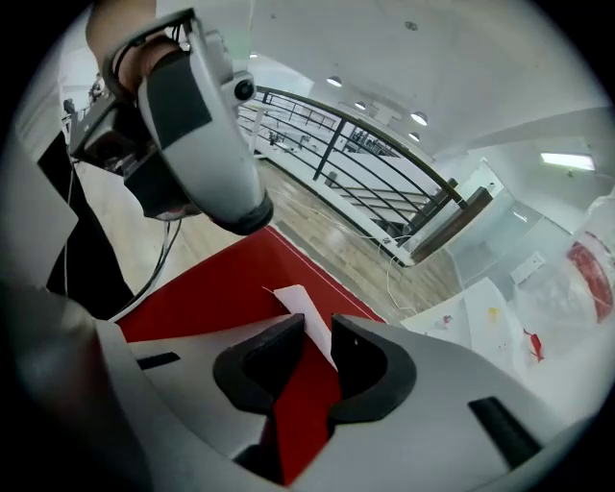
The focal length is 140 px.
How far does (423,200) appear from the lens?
1.373 meters

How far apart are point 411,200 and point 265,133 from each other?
216.3cm

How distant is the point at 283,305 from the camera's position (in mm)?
114

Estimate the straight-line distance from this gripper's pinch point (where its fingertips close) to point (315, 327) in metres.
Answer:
0.018

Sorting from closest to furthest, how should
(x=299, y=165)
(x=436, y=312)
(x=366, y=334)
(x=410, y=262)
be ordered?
1. (x=366, y=334)
2. (x=436, y=312)
3. (x=410, y=262)
4. (x=299, y=165)

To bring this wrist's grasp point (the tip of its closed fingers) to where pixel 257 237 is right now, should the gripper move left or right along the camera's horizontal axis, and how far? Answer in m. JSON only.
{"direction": "left", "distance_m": 0.052}

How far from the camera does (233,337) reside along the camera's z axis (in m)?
0.064

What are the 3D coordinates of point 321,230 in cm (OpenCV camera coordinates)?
(7.5, -14.7, 146.1)

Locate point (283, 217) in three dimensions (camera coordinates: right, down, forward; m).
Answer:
(-0.290, -0.260, 1.365)

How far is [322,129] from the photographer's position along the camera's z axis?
4.932 ft

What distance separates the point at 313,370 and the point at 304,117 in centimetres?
225.6

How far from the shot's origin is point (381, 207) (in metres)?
1.654

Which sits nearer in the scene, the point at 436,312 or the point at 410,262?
the point at 436,312

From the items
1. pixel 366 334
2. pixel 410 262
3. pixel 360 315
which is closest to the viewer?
pixel 366 334

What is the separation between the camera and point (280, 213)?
1.375 m

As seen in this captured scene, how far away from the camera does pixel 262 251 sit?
0.449ft

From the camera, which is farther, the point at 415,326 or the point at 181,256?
the point at 181,256

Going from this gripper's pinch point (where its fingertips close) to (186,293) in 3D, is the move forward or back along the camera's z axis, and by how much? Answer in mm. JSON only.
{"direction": "back", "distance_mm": 19}

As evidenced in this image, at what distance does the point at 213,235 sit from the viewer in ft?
2.939

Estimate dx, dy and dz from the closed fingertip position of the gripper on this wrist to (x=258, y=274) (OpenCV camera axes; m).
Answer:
(-0.042, -0.027, 0.015)

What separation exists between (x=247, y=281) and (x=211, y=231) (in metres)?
1.049

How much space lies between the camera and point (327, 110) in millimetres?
1281

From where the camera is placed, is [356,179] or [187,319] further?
[356,179]

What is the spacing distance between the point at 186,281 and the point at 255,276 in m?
0.057

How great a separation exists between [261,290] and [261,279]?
10 millimetres

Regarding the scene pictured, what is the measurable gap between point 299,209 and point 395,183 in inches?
44.48

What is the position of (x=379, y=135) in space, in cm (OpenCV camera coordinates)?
(66.0, -111.6, 119.5)
